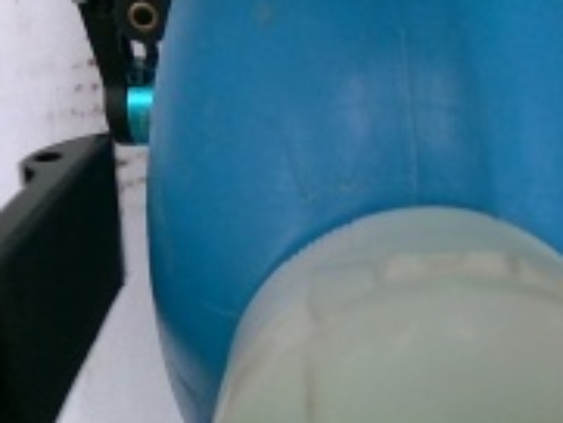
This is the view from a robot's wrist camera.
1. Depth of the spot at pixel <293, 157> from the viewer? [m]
0.063
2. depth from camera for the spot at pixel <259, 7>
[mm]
66
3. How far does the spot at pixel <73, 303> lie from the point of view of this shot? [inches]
3.8
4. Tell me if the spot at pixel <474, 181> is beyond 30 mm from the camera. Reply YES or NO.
YES
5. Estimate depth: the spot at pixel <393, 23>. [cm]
6.3
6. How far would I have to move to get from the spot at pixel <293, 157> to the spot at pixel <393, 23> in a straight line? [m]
0.016
